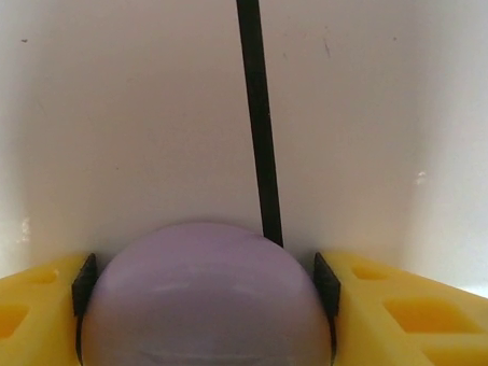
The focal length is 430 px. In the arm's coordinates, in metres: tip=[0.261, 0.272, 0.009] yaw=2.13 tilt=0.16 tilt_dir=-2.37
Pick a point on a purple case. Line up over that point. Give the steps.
Purple case: pixel (200, 332)
Spot straight below the gripper: (204, 277)
Gap right in the image ≈ 0.000 m
Gap up in the image ≈ -0.001 m
Image right, in the arm's axes = (cos(yaw), sin(yaw)) = (cos(2.13), sin(2.13)) = (-0.531, 0.848)
Image up, in the arm's axes = (-sin(yaw), cos(yaw)) = (-0.848, -0.531)
Move = gap right × image right + gap up × image up = 0.000 × (-0.531, 0.848) + (-0.001) × (-0.848, -0.531) = (0.001, 0.001) m
Target = tip + move = (0.261, 0.272) + (0.001, 0.001) = (0.262, 0.273) m
Length of the move = √(0.001² + 0.001²) = 0.001 m
Already lined up (within 0.02 m)? 0.001 < 0.02, so yes
